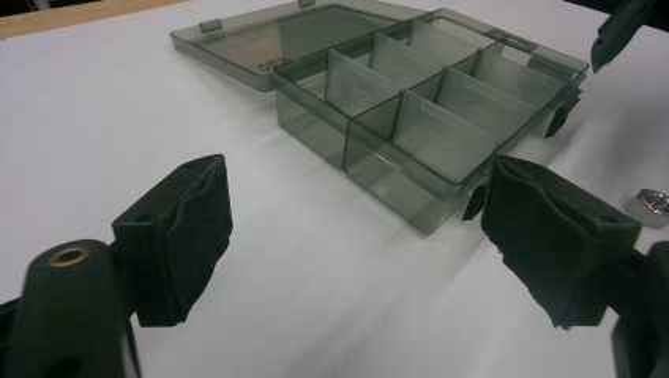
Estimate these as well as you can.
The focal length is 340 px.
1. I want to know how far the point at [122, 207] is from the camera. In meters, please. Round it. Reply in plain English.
The camera is separated from the point at [122, 207] by 0.18 meters.
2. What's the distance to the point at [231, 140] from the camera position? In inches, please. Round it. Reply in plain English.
The camera is separated from the point at [231, 140] by 9 inches.
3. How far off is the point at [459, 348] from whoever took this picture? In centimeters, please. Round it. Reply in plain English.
The point at [459, 348] appears at a camera distance of 14 centimeters.
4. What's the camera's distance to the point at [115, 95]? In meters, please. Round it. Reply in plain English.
Relative to the camera, the point at [115, 95] sits at a depth of 0.24 meters.
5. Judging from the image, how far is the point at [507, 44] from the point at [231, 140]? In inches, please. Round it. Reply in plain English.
The distance separating the point at [507, 44] and the point at [231, 140] is roughly 9 inches.
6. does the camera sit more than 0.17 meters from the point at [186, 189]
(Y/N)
N
